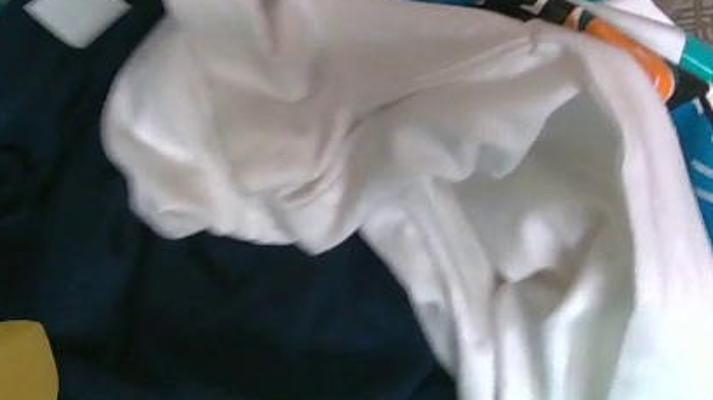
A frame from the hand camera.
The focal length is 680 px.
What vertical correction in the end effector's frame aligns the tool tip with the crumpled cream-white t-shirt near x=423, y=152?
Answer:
down by 3.3 centimetres
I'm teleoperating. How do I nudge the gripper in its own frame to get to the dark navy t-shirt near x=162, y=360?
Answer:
left by 6.9 centimetres, down by 9.5 centimetres and forward by 8.5 centimetres
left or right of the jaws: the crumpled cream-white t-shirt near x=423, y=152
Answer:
right
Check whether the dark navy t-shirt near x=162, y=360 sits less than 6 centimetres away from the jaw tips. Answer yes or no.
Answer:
no
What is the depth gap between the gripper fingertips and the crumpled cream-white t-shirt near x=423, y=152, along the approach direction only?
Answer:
around 11.1 centimetres
